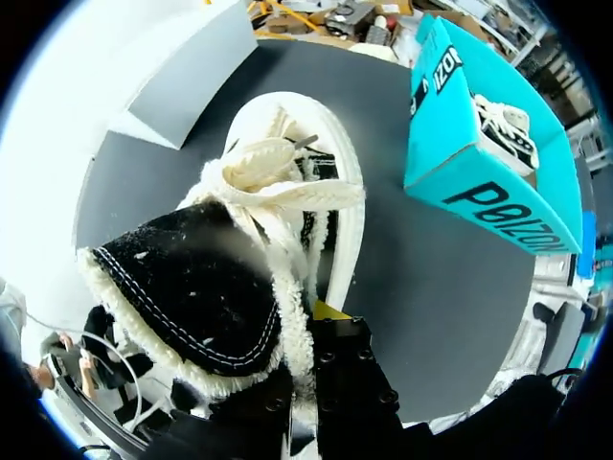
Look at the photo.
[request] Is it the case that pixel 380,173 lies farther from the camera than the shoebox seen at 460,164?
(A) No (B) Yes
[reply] B
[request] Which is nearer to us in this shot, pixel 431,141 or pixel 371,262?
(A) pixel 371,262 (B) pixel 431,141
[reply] B
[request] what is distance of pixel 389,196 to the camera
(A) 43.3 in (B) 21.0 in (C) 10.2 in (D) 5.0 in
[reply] C
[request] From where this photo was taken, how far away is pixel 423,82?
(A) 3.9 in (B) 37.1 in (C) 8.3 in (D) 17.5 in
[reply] C
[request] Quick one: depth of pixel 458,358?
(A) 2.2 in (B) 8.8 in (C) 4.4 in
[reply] B
